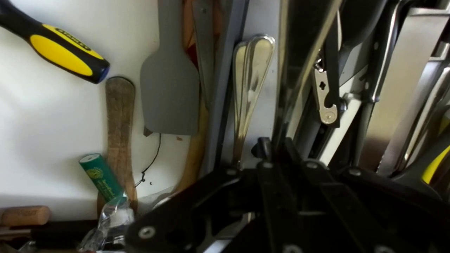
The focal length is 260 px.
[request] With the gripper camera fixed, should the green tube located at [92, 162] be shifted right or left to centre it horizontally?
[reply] right
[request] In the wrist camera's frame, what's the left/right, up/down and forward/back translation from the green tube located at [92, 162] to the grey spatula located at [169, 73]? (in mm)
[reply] right by 89 mm, up by 86 mm, back by 39 mm
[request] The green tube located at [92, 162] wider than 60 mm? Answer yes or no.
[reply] no
